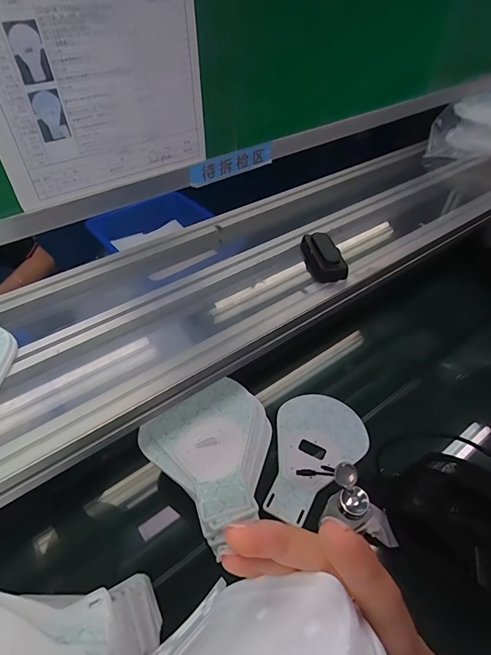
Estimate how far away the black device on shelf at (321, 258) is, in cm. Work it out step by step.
Opposite edges: (315, 232), (331, 283)
Actual size ≈ 8.5 cm
Size in the image = sqrt((331 - 315)^2 + (283 - 232)^2) = 53 px
Focal length ≈ 390 px
Depth = focal length * actual size / size in the image = 390 * 8.5 / 53 = 62.5 cm
